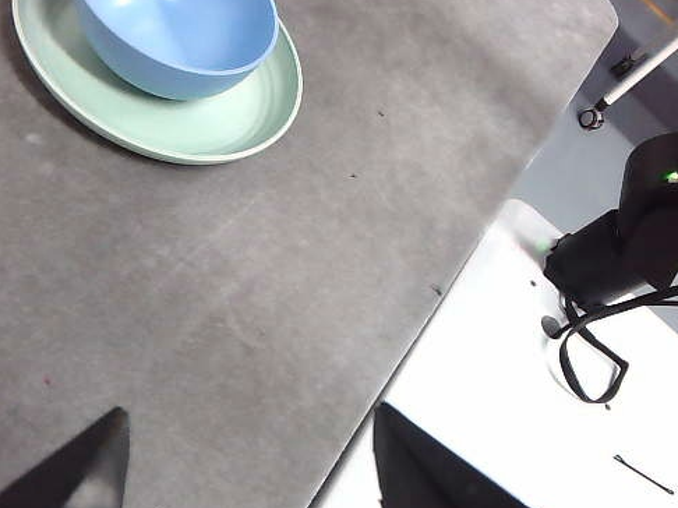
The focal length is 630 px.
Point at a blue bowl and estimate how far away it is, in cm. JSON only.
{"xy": [176, 11], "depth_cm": 46.4}
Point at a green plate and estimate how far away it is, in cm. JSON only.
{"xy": [232, 124], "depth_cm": 45.0}
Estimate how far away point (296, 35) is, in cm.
53.2
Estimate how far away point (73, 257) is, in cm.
35.5
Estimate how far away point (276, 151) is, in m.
0.462
